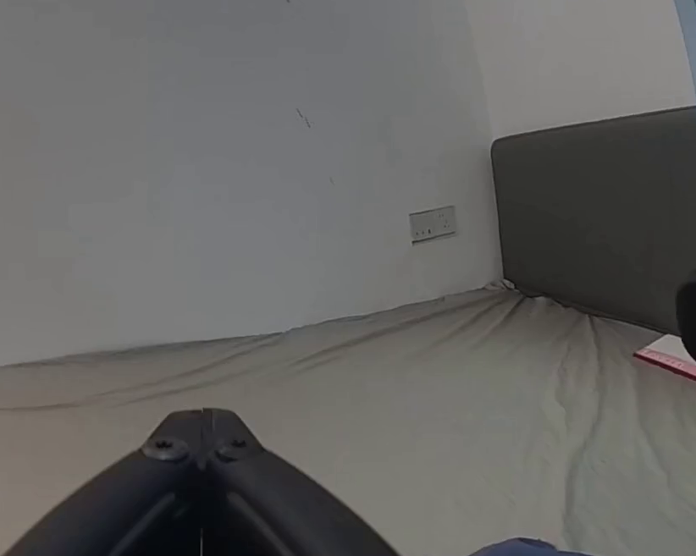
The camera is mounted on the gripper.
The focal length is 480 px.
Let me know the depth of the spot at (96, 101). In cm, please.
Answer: roughly 120.2 cm
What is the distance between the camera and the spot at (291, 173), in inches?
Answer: roughly 56.5 in
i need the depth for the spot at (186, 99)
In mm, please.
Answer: roughly 1293 mm
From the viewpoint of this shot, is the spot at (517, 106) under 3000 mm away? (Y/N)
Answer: Y
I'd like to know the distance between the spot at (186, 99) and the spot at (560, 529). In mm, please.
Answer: roughly 1361 mm
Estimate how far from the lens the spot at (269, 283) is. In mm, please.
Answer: roughly 1468 mm
